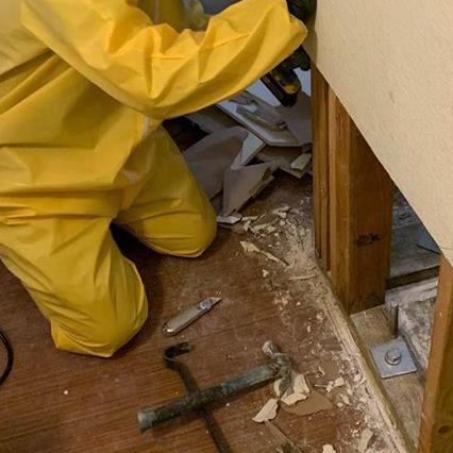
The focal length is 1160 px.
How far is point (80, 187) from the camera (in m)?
2.259
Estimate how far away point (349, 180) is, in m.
2.125
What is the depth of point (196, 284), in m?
2.467
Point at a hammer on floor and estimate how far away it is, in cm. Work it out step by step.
Location: (221, 389)
Endpoints: (139, 424), (289, 359)
Apparent span = √((289 − 139)² + (424 − 359)²) = 163 px
Real span ≈ 30.5 cm
Depth = focal length × real span ÷ apparent span = 1160 × 30.5 ÷ 163 = 217.1 cm
